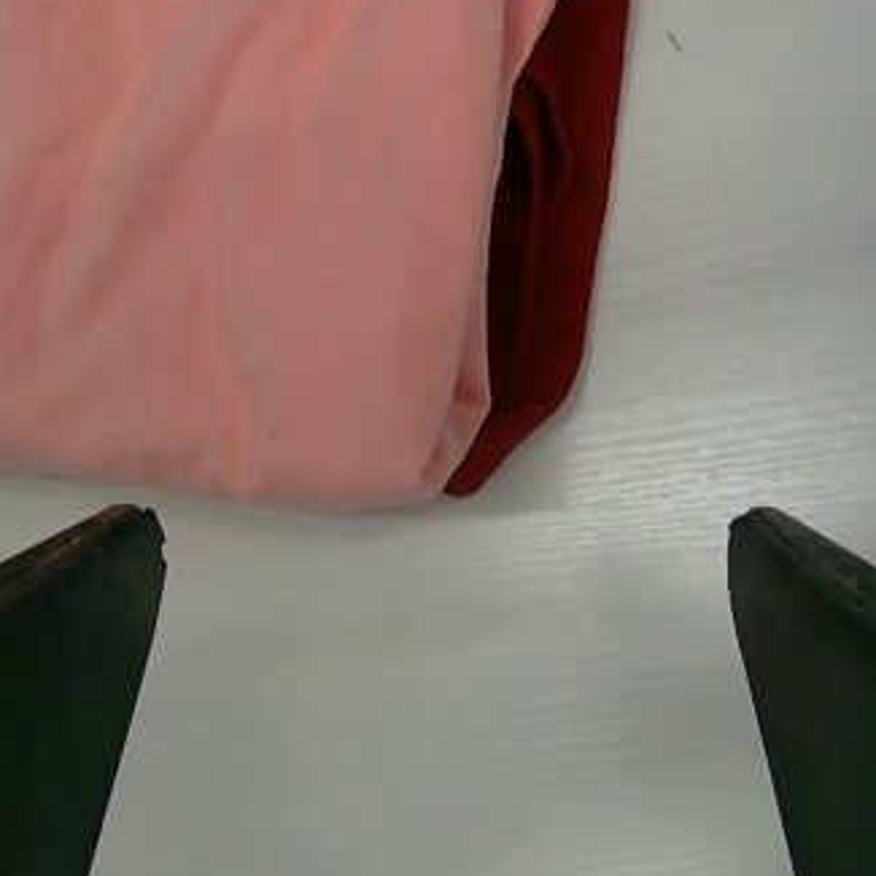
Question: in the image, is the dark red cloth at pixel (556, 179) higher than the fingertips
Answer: Yes

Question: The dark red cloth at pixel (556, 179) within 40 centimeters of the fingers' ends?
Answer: Yes

